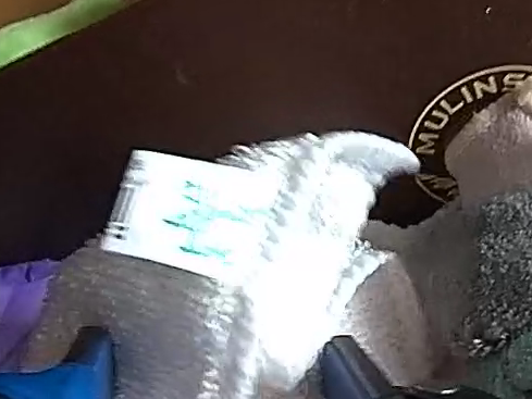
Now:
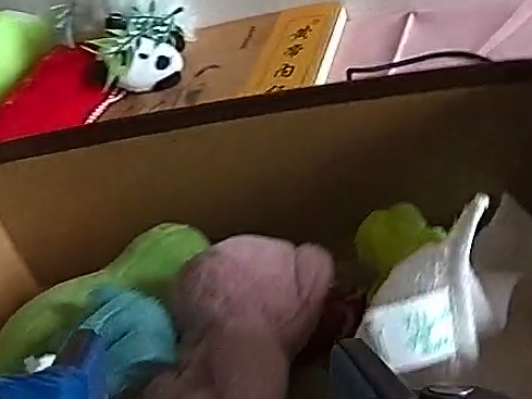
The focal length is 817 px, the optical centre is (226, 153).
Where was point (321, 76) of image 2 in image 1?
out of view
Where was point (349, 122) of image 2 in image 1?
out of view
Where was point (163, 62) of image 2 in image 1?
out of view
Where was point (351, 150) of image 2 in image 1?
out of view
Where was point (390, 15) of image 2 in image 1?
out of view
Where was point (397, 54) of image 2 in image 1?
out of view
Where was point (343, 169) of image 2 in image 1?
out of view
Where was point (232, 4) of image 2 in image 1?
out of view
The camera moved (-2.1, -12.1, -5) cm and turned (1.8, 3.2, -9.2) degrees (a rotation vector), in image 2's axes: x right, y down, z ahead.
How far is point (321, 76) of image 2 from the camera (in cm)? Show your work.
Same point in image 1: out of view, so can't triangulate
Estimated depth ≈ 58.3 cm
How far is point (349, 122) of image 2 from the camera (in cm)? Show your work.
Same point in image 1: out of view, so can't triangulate
Estimated depth ≈ 37.5 cm
